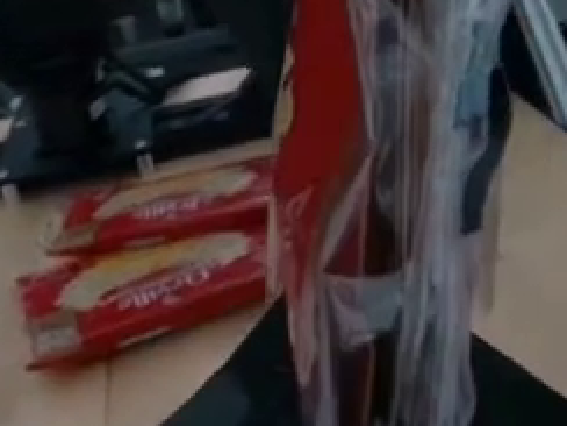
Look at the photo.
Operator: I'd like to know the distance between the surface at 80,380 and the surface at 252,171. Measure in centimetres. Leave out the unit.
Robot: 20.2
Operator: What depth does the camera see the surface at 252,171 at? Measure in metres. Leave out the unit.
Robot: 0.536
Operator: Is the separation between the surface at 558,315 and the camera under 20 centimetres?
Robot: no
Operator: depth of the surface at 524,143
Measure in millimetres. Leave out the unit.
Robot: 540
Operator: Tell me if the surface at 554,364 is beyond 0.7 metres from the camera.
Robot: no
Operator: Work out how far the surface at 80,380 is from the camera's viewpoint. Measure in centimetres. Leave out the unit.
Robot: 39.5
